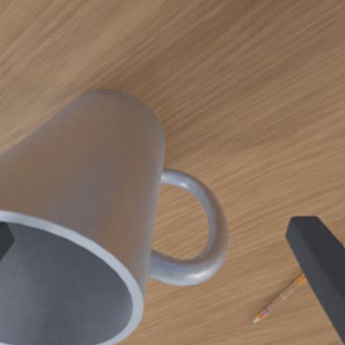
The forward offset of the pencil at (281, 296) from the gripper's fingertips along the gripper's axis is 3 inches.
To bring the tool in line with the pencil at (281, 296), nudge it right.
